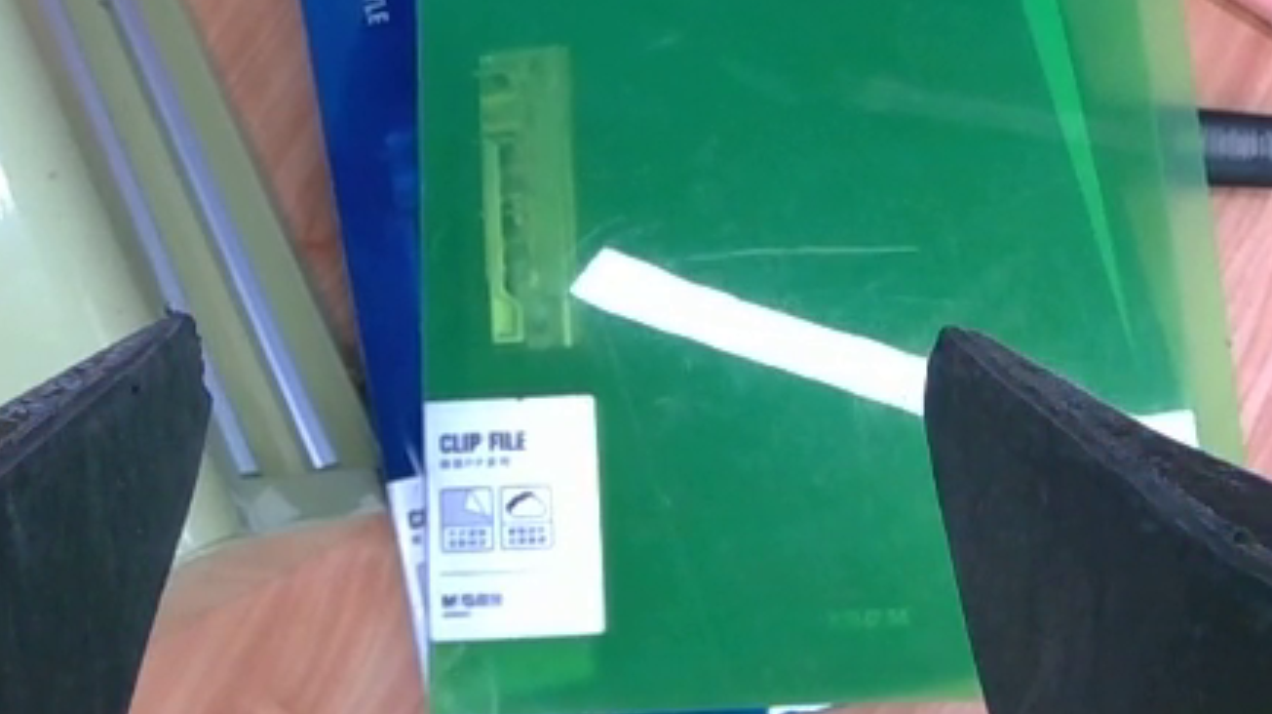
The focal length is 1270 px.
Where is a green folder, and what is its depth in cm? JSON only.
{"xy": [805, 62], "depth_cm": 41.4}
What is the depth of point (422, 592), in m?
0.391
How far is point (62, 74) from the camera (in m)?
0.317
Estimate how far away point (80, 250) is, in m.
0.282
